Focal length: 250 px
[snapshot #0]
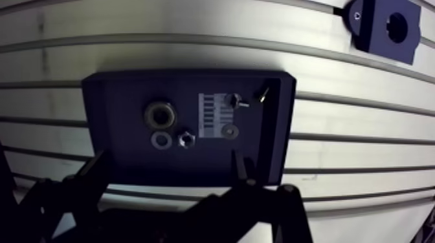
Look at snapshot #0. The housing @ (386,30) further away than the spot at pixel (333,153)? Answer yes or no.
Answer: no
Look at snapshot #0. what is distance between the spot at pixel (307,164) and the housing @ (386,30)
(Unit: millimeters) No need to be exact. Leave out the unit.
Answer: 197
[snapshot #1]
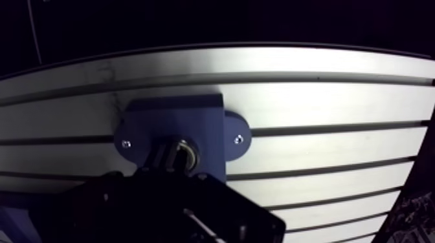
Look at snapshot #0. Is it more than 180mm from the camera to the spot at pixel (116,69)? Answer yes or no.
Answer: yes
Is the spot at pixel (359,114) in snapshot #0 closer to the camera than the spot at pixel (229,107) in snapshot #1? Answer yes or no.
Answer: no
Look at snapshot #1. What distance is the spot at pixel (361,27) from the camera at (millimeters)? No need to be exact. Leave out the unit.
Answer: 167
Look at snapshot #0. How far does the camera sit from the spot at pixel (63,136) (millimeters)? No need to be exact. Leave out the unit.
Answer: 276
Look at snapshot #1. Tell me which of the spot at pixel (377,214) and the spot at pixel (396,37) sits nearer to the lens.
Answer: spot at pixel (396,37)
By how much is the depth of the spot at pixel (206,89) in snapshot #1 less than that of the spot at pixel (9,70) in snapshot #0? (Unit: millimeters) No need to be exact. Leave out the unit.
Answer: 40
